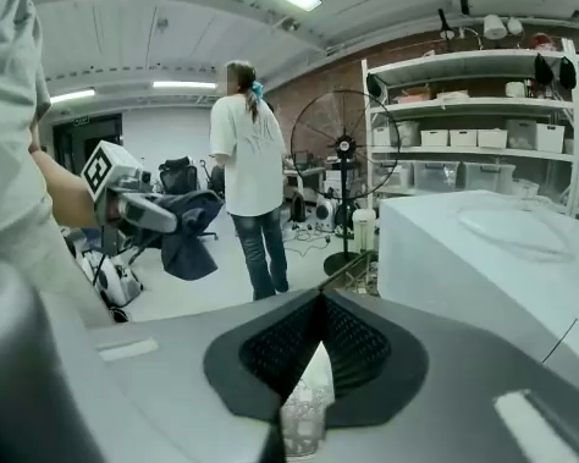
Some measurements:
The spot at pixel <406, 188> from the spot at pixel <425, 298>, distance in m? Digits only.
1.70

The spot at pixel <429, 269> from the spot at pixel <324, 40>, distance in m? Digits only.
3.49

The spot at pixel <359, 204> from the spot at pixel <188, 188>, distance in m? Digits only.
2.40

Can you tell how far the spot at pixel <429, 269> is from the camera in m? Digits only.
0.20

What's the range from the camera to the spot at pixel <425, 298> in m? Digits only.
0.21

